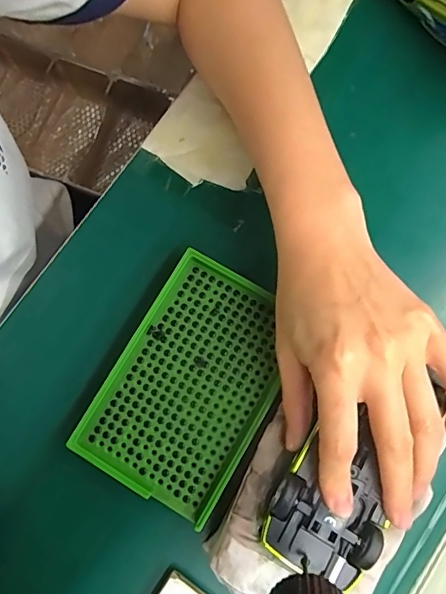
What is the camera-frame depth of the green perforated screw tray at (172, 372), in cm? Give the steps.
Edge pixels: (260, 287), (134, 493)
Real span across the line of sight ≈ 14.3 cm
Span in pixels = √((260 - 134)² + (493 - 287)²) = 241 px
Focal length ≈ 460 px
Depth = focal length · real span / span in pixels = 460 · 14.3 / 241 = 27.3 cm
